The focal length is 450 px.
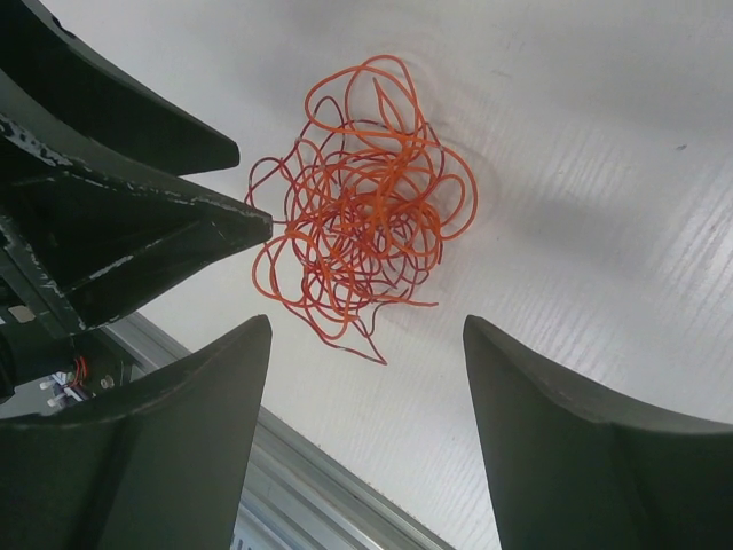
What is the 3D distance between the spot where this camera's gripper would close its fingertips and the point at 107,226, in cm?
9.5

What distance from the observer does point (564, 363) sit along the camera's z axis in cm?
23.4

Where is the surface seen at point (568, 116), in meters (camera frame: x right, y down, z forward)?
(0.095, -0.075, 0.214)

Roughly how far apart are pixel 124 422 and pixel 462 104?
222mm

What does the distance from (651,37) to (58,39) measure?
0.780 ft

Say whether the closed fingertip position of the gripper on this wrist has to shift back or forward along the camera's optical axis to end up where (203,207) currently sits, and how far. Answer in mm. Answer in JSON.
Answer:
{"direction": "forward", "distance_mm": 20}

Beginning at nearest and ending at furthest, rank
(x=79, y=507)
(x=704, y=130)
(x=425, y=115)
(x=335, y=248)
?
(x=79, y=507)
(x=704, y=130)
(x=425, y=115)
(x=335, y=248)

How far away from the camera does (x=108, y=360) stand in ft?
1.416

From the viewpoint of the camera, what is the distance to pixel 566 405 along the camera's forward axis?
0.256 feet

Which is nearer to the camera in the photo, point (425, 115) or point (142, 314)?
point (425, 115)

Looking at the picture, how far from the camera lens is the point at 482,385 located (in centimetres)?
12.7

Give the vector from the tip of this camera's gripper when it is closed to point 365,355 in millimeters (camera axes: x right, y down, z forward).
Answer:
(-2, 37, 144)

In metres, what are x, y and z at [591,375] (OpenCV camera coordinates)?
(0.114, 0.053, 0.229)

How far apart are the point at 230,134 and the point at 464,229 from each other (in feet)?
0.597

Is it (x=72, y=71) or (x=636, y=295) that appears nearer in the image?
(x=72, y=71)

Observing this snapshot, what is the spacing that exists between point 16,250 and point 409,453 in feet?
0.789

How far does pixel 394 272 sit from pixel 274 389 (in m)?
0.143

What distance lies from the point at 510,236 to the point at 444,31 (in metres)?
0.113

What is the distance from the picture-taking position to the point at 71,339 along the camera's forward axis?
0.455 metres

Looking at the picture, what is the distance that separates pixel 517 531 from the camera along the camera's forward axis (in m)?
0.098

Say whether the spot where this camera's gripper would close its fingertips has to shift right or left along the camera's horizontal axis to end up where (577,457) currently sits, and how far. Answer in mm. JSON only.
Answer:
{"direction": "right", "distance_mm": 34}

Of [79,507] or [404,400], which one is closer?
[79,507]

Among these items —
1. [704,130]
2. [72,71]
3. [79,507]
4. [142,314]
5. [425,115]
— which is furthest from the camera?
[142,314]

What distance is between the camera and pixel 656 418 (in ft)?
0.223

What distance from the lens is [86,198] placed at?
139mm

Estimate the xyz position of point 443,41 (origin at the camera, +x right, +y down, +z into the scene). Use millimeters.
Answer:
(39, -122, 237)

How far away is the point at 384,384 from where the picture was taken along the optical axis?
0.290 meters
